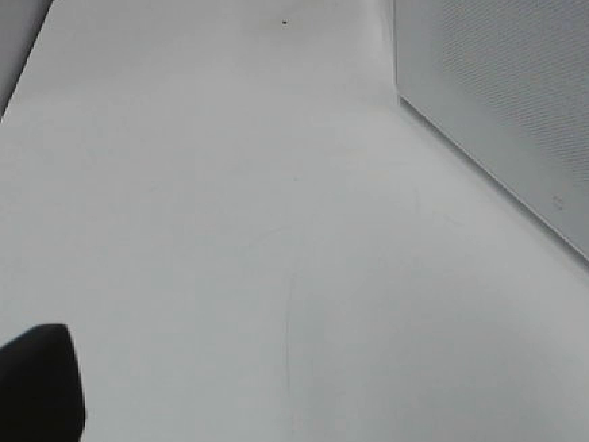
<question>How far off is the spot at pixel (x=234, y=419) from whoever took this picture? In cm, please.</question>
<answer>38.3 centimeters</answer>
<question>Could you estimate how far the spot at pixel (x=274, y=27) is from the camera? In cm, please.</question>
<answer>63.4 centimeters</answer>
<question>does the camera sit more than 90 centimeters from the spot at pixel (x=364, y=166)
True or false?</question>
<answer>false</answer>
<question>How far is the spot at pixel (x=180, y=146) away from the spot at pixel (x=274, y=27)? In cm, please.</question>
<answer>17.0 centimeters</answer>
